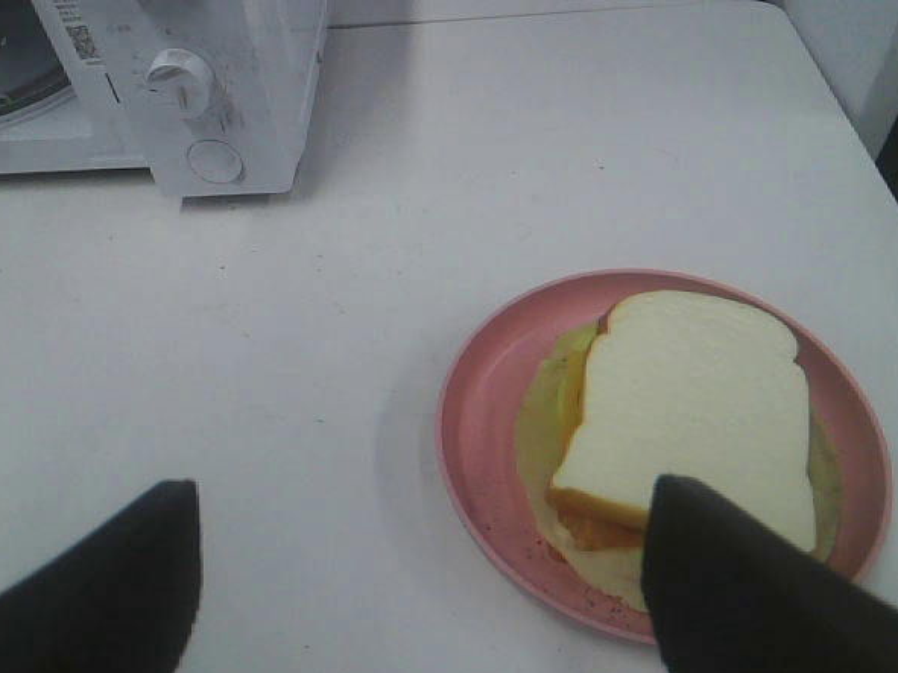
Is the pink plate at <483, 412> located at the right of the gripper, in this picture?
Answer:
Yes.
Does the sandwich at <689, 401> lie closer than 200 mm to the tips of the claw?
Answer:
No.
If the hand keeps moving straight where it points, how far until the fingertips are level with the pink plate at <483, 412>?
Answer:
0.27 m along the approach axis.
